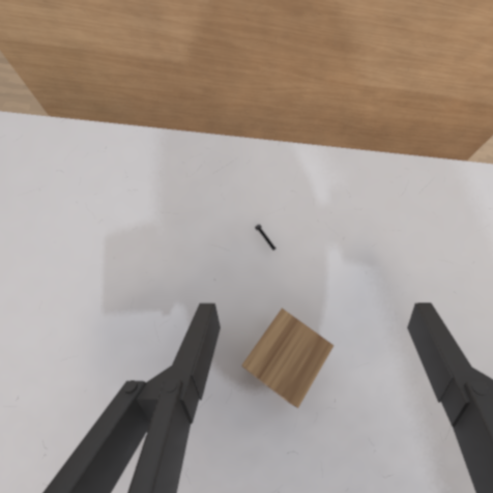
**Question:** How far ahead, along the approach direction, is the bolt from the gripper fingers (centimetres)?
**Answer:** 5.7

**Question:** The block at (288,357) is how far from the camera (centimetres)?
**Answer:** 14.0

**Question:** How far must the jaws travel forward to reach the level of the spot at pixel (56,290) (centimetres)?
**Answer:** 1.5

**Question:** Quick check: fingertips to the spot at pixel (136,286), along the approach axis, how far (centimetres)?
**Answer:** 2.2

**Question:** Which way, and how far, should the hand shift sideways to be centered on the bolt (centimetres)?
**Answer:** left: 2.9

